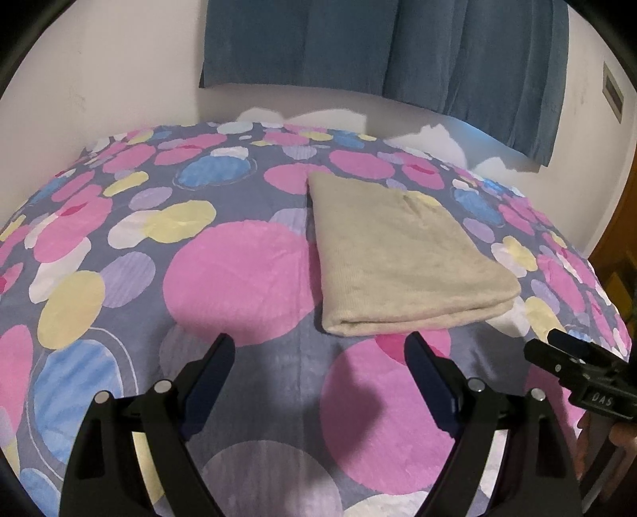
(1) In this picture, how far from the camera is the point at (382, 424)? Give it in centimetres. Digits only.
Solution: 13.3
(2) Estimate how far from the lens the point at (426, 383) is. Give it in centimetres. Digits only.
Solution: 8.5
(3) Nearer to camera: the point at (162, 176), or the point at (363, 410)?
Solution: point at (363, 410)
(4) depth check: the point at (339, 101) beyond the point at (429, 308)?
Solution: yes
